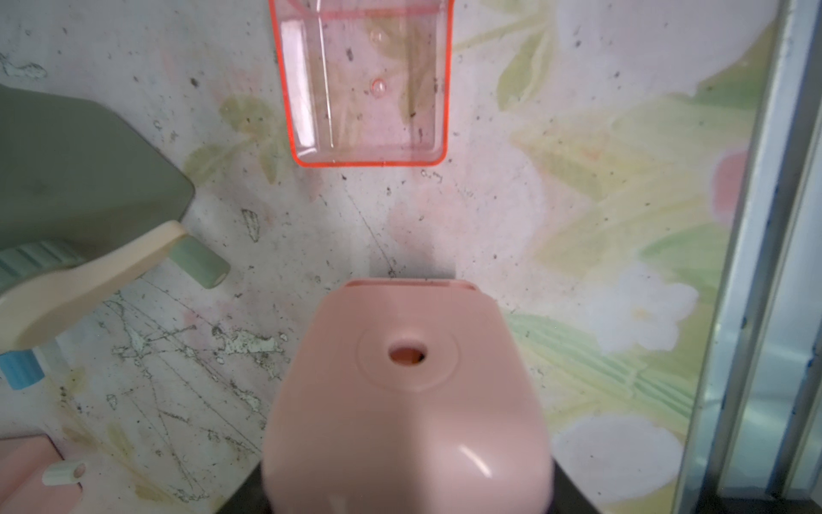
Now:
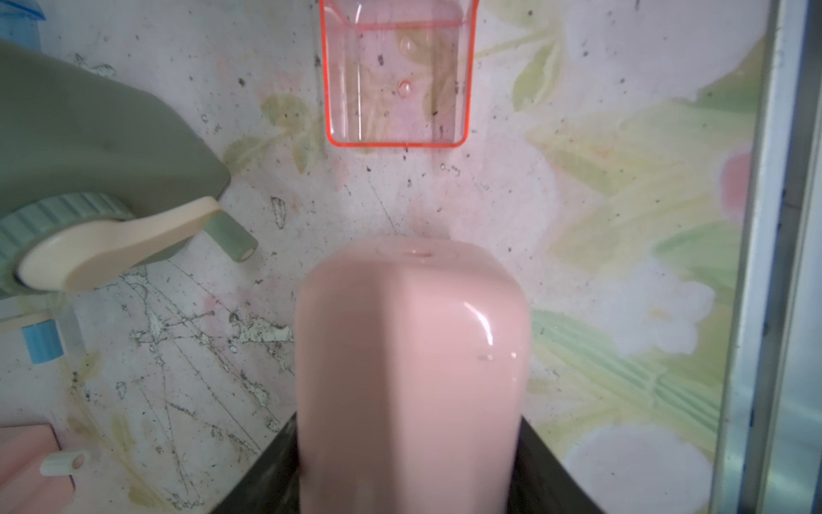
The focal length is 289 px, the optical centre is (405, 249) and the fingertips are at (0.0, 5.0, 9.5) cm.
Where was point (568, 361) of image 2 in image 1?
[552, 361]
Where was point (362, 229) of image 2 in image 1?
[341, 241]
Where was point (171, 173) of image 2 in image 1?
[123, 202]
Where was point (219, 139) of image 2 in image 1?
[177, 148]
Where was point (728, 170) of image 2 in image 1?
[721, 171]
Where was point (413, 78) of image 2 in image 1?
[387, 74]
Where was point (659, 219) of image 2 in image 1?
[647, 222]
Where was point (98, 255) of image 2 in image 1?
[49, 311]
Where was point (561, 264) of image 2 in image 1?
[547, 269]
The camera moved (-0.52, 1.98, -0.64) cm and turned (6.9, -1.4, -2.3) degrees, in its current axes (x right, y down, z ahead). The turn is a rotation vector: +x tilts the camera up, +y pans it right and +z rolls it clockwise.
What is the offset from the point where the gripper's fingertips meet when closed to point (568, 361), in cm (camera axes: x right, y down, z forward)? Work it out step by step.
Match in image 1: (552, 361)
Lens distortion: small
With the camera's turn undone = (552, 361) rotated by (-6.9, 1.4, 2.3) degrees = (564, 412)
Parallax in y = 412 - 361 = 51 px
Pixels from centre = 412 - 249 = 163 px
Depth = (focal length · move down - pixels from centre · move ahead) / parallax = (289 · 1.98 - 163 · (-0.64)) / 51 = (572.22 - (-104.32)) / 51 = 676.54 / 51 = 13.3 cm
Right of the camera ≈ 7.5 cm
Down from the camera ≈ 4.8 cm
From the fingertips = (right, down, depth) - fingertips = (7.5, 4.8, 13.3) - (0.0, 5.0, 9.5) = (7.5, -0.2, 3.8) cm
Between the fingers? no
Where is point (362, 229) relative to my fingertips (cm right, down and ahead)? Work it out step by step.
Match in image 1: (341, 241)
Lens distortion: small
With the camera's turn undone = (341, 241) rotated by (-6.9, 1.4, 2.3) degrees = (348, 273)
Parallax in y = 273 - 229 = 44 px
Pixels from centre = 273 - 249 = 24 px
Depth = (focal length · move down - pixels from centre · move ahead) / parallax = (289 · 1.98 - 24 · (-0.64)) / 44 = (572.22 - (-15.36)) / 44 = 587.58 / 44 = 13.4 cm
Right of the camera = (x - centre x) · depth / focal length = (362 - 405) · 13.4 / 289 = -2.0 cm
Down from the camera = (y - centre y) · depth / focal length = (229 - 249) · 13.4 / 289 = -0.9 cm
From the fingertips = (right, down, depth) - fingertips = (-2.0, -0.9, 13.4) - (0.0, 5.0, 9.5) = (-2.0, -5.9, 3.9) cm
Between the fingers? no
